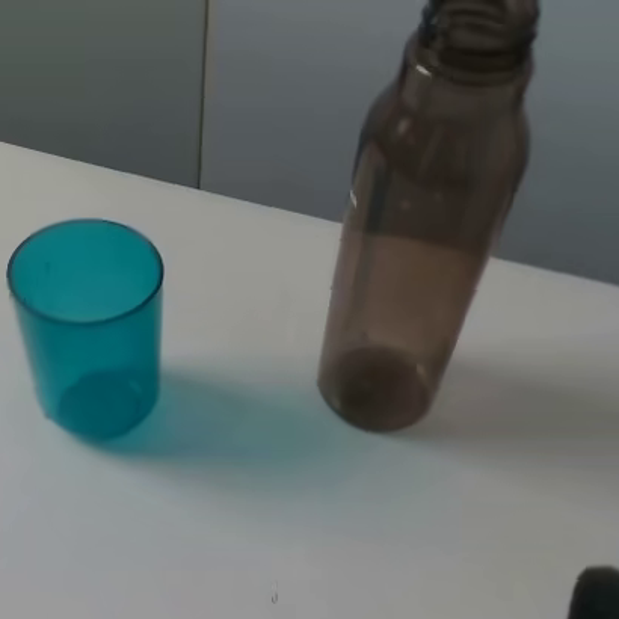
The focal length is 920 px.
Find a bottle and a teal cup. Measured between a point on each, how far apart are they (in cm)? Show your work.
Bottle: at (426, 228), depth: about 35.7 cm
Teal cup: at (86, 325), depth: about 39.2 cm
Offset in the image plane: about 14.0 cm
Depth offset = 39.2 - 35.7 = 3.5 cm
Distance = sqrt(offset in the image plane^2 + depth offset^2) = sqrt(14.0^2 + 3.5^2) = 14.4 cm
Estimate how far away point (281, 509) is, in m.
0.45
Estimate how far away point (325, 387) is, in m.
0.48
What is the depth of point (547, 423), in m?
0.49
